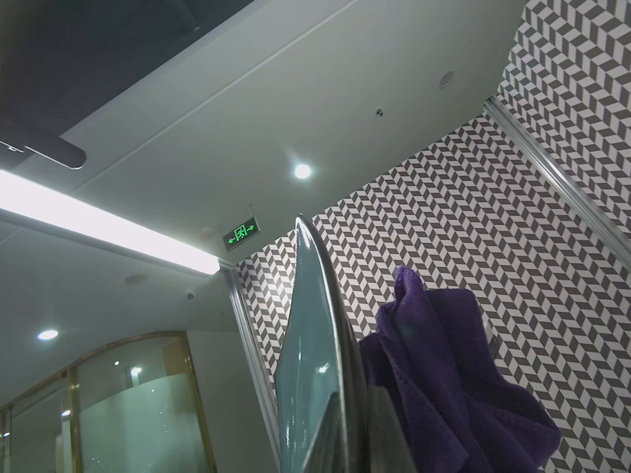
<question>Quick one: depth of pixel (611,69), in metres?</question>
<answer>0.445m</answer>
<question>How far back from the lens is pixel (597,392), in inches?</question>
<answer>20.5in</answer>
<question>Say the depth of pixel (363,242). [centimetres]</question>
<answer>80.5cm</answer>
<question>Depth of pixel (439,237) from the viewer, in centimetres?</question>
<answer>73.5cm</answer>
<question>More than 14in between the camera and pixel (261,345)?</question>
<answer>yes</answer>
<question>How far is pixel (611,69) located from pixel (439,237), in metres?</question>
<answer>0.446m</answer>
